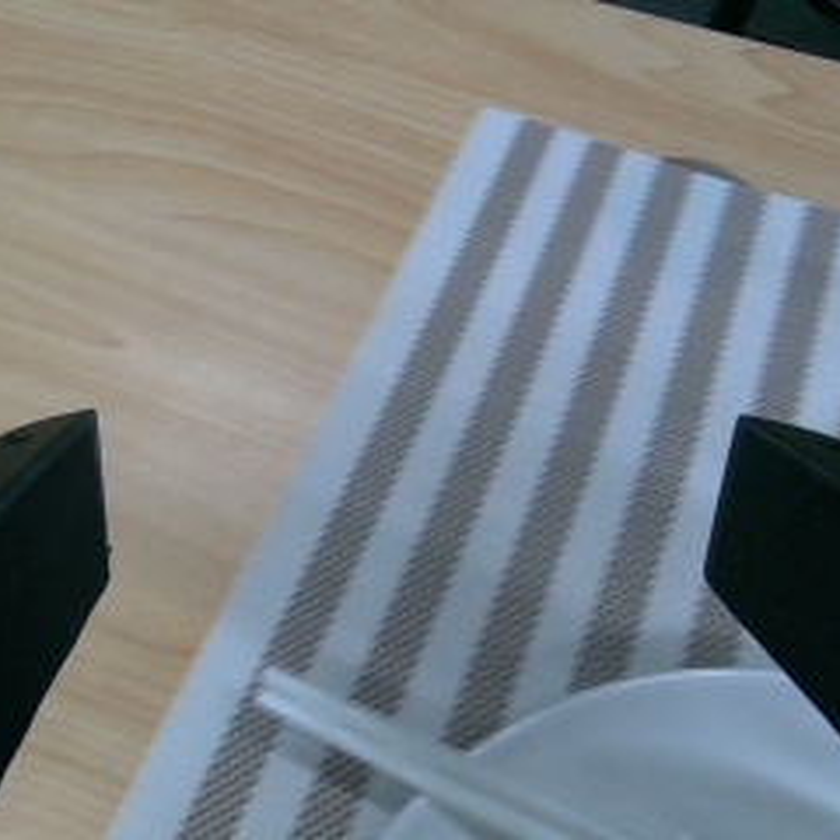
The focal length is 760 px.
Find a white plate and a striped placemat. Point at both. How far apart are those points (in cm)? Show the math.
White plate: at (691, 754), depth ≈ 15.9 cm
Striped placemat: at (628, 302), depth ≈ 21.9 cm
Gap across the image ≈ 10.5 cm
Depth gap = 21.9 - 15.9 = 6.0 cm
Total distance = √(gap across the image² + depth gap²) = √(10.5² + 6.0²) = 12.1 cm
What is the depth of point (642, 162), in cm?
24.1
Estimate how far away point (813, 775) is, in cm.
15.8
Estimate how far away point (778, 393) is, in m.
0.20
